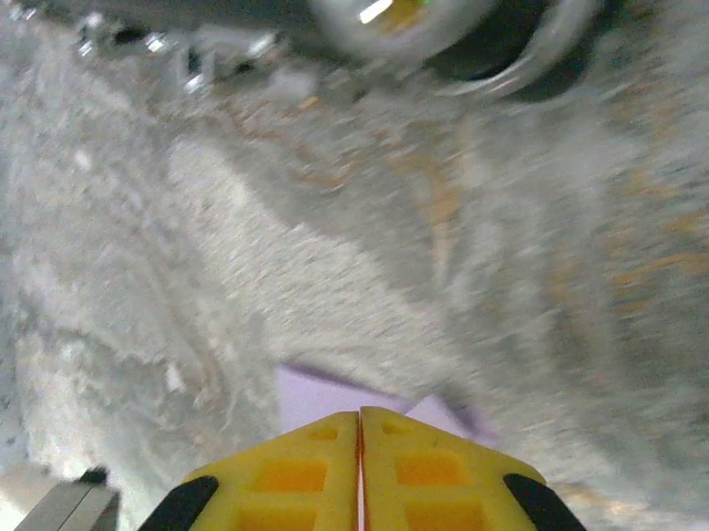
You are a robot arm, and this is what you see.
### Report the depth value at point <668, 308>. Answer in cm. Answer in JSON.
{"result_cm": 8.6}

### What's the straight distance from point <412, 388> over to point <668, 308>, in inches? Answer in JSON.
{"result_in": 2.8}

